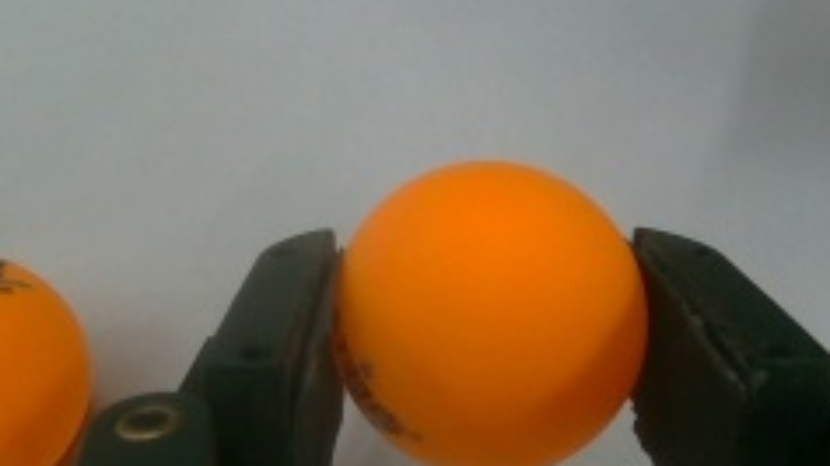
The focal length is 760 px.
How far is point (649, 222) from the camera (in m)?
0.190
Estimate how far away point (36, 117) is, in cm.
17.0
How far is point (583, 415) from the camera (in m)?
0.076
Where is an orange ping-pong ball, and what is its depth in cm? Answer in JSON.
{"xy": [488, 345], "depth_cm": 7.1}
